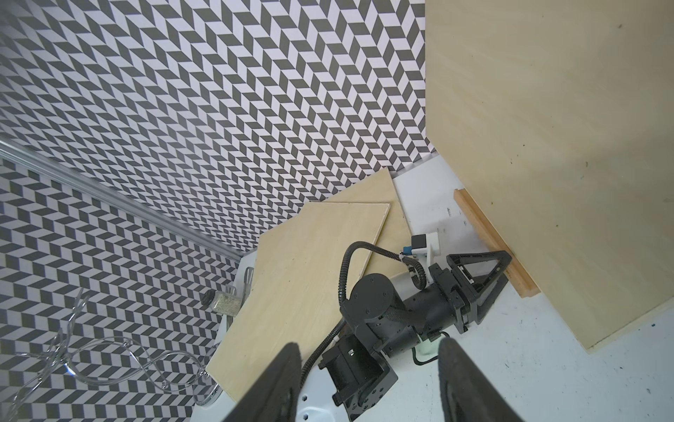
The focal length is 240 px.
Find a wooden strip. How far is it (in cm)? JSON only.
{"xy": [520, 279], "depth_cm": 31.9}
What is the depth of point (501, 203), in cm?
30.9
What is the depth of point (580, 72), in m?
0.156
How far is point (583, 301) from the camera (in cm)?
22.8
